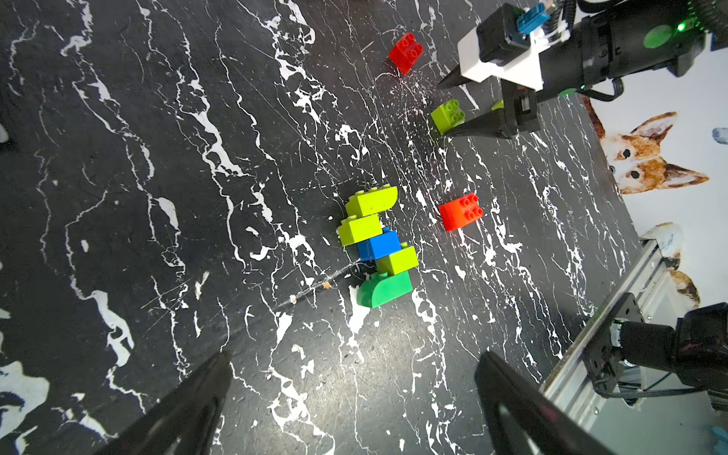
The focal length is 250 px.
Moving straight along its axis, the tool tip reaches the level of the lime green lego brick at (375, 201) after 162 mm.
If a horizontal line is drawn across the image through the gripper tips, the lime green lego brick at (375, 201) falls above it.
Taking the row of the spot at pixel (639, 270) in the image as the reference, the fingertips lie below it.
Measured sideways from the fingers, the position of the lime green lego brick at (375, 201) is 19 mm right.
